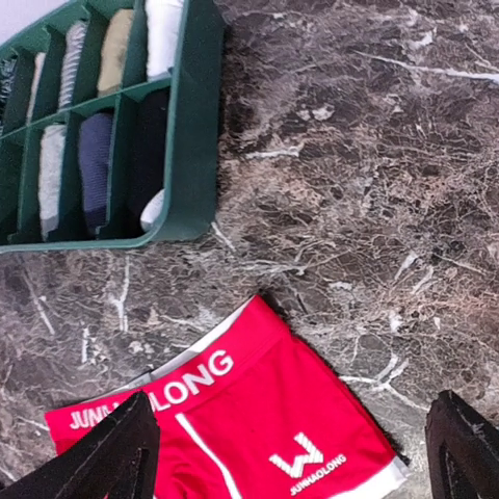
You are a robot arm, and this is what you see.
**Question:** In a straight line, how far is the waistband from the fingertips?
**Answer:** 0.186 m.

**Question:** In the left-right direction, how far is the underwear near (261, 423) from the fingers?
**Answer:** 0.023 m left.

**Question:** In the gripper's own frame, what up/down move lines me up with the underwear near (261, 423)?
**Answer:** 0.147 m down.

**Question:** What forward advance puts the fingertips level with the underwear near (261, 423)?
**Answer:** 0.111 m.

